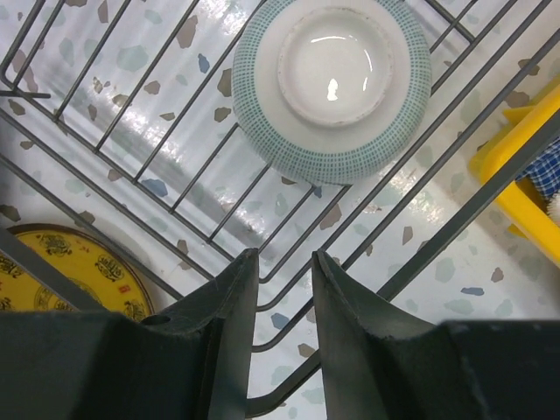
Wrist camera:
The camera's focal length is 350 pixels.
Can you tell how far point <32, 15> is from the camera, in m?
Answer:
I'd estimate 0.21 meters.
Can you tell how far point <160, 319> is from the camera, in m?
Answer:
I'd estimate 0.07 meters.
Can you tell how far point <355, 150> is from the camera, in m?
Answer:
I'd estimate 0.16 meters.
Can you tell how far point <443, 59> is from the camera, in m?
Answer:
I'd estimate 0.21 meters.
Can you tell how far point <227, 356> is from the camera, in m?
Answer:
I'd estimate 0.08 meters.
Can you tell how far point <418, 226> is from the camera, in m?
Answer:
I'd estimate 0.24 meters.
